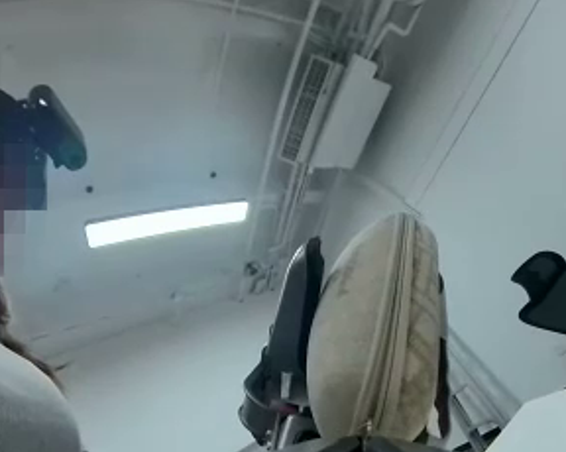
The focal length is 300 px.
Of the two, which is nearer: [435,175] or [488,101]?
[488,101]

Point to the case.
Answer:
(374,329)

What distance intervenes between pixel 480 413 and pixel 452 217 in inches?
63.41

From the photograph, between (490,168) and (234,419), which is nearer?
(490,168)

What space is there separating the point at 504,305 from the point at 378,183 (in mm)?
1502

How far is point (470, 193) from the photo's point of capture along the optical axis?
187.5 cm

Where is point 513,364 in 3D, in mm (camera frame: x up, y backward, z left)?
(-984, -1579, -1672)

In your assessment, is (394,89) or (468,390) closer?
(468,390)

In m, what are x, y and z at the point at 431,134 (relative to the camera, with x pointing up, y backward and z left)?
(0.751, -2.114, -1.095)

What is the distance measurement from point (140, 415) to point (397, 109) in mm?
3290

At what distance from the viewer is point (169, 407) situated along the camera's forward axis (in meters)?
2.231

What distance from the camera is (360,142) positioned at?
96.84 inches

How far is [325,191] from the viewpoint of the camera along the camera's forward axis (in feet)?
10.064

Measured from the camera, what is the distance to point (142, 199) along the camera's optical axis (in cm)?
241.5

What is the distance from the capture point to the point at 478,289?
1845 mm

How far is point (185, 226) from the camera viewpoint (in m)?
2.129

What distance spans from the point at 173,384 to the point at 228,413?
0.550 m

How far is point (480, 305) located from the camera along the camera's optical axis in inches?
72.03
